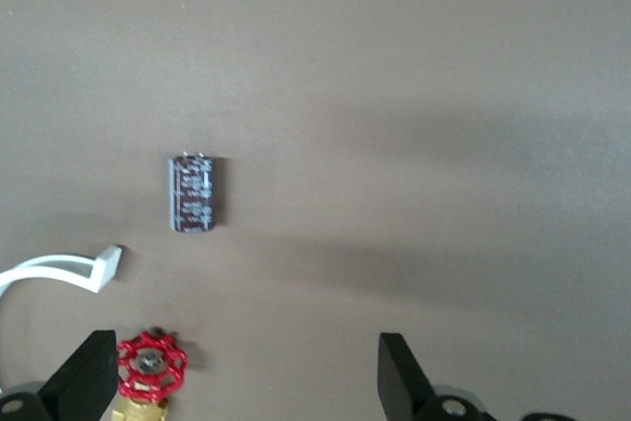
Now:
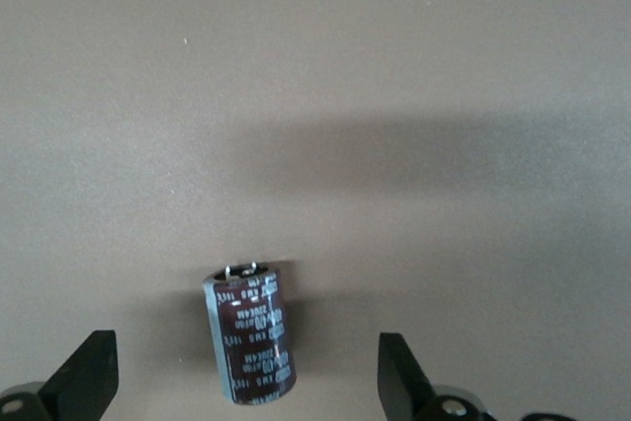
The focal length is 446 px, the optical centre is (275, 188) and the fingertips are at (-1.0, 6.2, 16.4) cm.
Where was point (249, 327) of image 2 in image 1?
[189, 187]
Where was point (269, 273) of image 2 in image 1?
[208, 159]
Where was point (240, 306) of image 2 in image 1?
[185, 173]
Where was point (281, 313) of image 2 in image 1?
[211, 184]
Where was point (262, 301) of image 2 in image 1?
[199, 174]
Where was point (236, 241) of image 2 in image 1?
[197, 140]
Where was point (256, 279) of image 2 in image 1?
[198, 160]
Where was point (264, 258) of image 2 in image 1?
[210, 153]
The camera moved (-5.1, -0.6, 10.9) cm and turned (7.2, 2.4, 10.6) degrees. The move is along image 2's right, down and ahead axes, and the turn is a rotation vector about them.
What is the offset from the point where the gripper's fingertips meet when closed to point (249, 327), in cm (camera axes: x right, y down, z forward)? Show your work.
Match in image 1: (189, 187)
Lens distortion: small
Corrected for the turn = (189, 187) rotated by (-7.2, -2.4, -10.6) degrees = (175, 261)
Disparity in x = 175 - 249 = -74 px
Pixels from centre = 175 - 275 = -100 px
Depth = (focal length × move right - pixels from centre × move ahead) / disparity = (446 × (-5.1) - (-100) × 10.9) / (-74) = (-2274.6 - (-1090)) / (-74) = -1184.6 / (-74) = 16.0 cm
Right of the camera = (x - centre x) × depth / focal length = (249 - 275) × 16.0 / 446 = -0.9 cm
Down from the camera = (y - centre y) × depth / focal length = (327 - 188) × 16.0 / 446 = 5.0 cm
Offset = (right, down, depth) - fingertips = (-0.9, 5.0, 16.0) - (-1.0, 6.2, 16.4) = (0.1, -1.2, -0.4) cm
Is that point where the fingertips would close? maybe
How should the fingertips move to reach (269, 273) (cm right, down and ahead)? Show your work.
Match in image 1: (208, 159)
Lens distortion: small
Corrected for the turn = (208, 159) rotated by (-7.2, -2.4, -10.6) degrees = (190, 229)
Disparity in x = 190 - 269 = -79 px
Pixels from centre = 190 - 275 = -85 px
Depth = (focal length × move right - pixels from centre × move ahead) / disparity = (446 × (-5.1) - (-85) × 10.9) / (-79) = (-2274.6 - (-926.5)) / (-79) = -1348.1 / (-79) = 17.1 cm
Right of the camera = (x - centre x) × depth / focal length = (269 - 275) × 17.1 / 446 = -0.2 cm
Down from the camera = (y - centre y) × depth / focal length = (273 - 188) × 17.1 / 446 = 3.3 cm
Offset = (right, down, depth) - fingertips = (-0.2, 3.3, 17.1) - (-1.0, 6.2, 16.4) = (0.8, -2.9, 0.7) cm
Is that point where the fingertips would close? no
